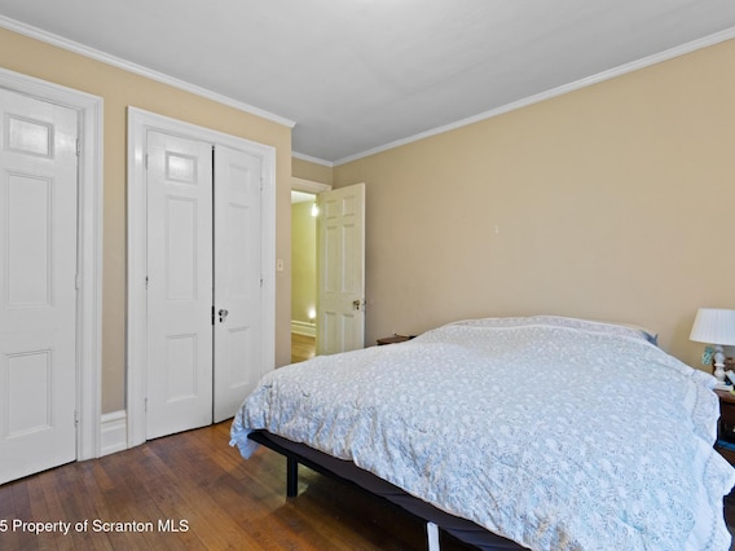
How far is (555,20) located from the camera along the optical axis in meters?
2.09

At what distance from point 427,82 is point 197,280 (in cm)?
228

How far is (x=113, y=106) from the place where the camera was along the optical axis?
8.44 ft

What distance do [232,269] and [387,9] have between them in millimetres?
2156

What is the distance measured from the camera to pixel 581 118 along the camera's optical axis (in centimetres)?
279

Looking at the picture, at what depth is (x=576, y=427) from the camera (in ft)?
4.17

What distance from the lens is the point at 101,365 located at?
2.52m

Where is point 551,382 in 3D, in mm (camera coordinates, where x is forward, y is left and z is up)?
(1733, -849, -491)

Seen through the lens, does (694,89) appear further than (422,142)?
No

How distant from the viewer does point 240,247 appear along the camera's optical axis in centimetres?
320

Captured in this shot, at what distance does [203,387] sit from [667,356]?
3132 mm

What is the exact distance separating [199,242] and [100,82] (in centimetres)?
119

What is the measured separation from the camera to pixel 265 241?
11.0 feet

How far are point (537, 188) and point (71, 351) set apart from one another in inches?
137

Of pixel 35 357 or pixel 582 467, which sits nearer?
pixel 582 467

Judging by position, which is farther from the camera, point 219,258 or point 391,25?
point 219,258

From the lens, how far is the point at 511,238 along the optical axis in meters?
3.18

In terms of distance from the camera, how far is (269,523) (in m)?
1.85

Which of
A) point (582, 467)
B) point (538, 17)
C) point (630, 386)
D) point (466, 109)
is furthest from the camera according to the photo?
point (466, 109)

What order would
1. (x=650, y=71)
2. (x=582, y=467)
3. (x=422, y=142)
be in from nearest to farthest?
(x=582, y=467) → (x=650, y=71) → (x=422, y=142)

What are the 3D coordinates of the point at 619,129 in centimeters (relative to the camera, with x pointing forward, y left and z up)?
(261, -175, 101)

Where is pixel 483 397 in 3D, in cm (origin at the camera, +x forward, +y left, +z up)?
(154, -47, -50)

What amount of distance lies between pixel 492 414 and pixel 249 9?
2.31 metres
